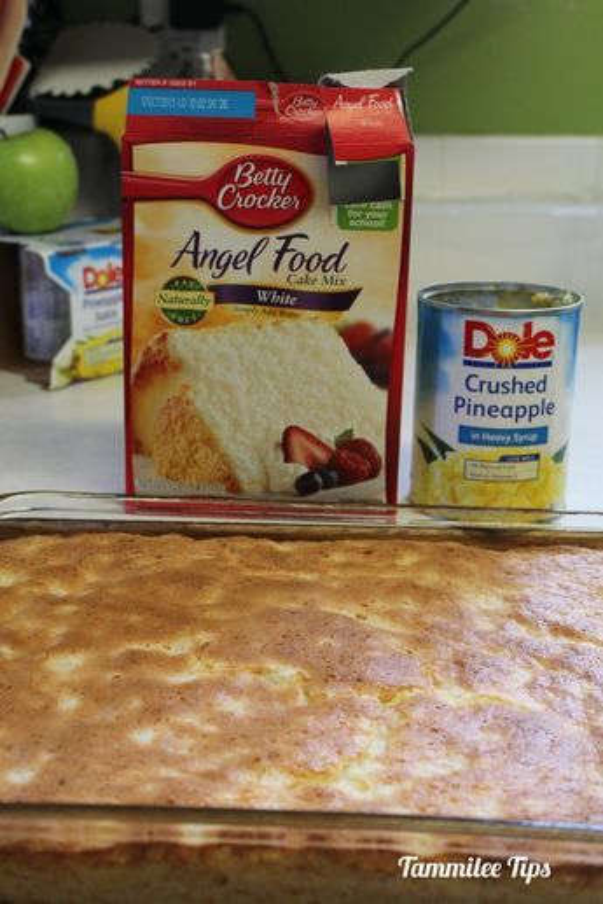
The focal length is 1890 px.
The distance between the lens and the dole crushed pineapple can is 91.9 cm.
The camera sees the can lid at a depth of 98.6 cm.
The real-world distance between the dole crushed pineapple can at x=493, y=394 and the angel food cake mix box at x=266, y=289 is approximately 12.3 cm.
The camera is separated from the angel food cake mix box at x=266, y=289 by 93.1 cm.
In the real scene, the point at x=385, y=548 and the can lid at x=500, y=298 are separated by 16.9 cm, point to point.
